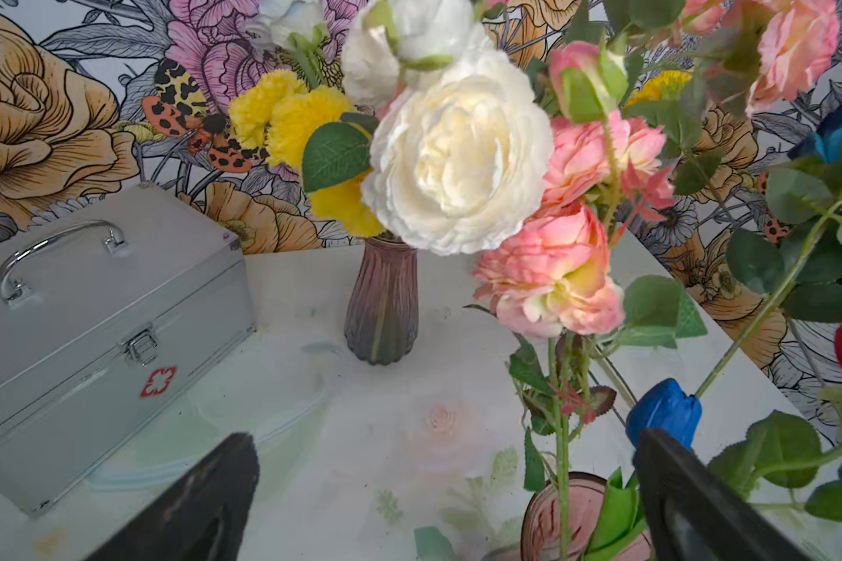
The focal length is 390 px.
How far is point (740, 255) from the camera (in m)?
0.252
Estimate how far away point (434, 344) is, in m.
0.582
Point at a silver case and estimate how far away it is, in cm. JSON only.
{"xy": [24, 377], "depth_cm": 30.1}
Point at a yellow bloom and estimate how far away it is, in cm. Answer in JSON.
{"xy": [300, 112], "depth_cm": 28.4}
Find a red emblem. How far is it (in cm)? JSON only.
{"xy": [160, 380], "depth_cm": 42.1}
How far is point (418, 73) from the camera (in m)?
0.131
